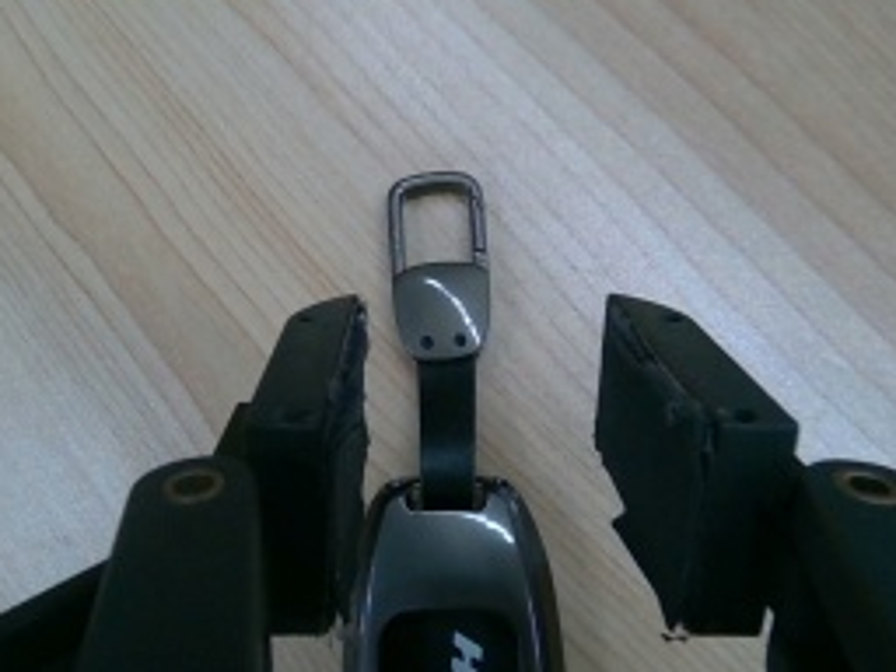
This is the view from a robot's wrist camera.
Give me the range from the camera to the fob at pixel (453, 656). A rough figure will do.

The fob at pixel (453, 656) sits about 14 cm away.

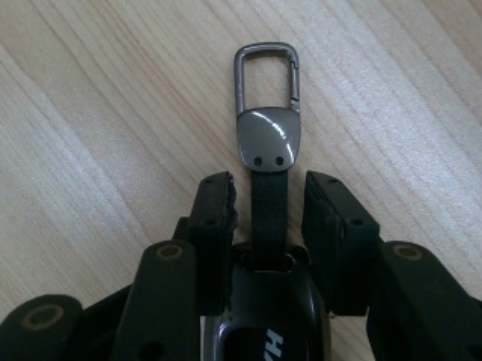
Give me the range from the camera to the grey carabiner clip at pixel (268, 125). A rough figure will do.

The grey carabiner clip at pixel (268, 125) sits about 9 cm away.

